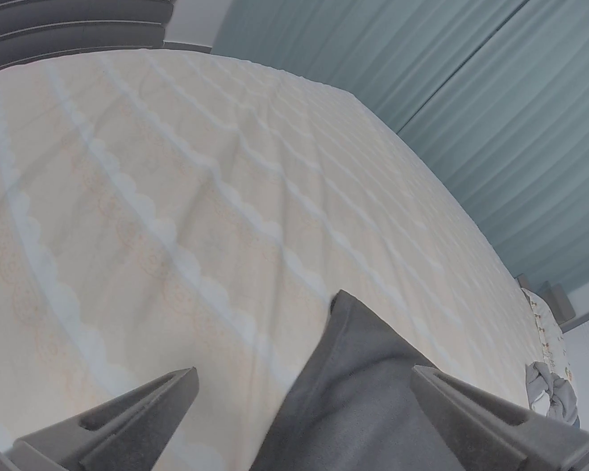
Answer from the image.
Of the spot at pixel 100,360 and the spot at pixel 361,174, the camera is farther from the spot at pixel 361,174.
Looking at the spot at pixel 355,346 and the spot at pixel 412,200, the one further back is the spot at pixel 412,200.
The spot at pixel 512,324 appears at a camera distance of 19.6 inches.
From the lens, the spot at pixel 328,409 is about 4.9 inches away.
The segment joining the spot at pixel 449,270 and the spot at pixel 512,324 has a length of 16.7 inches.
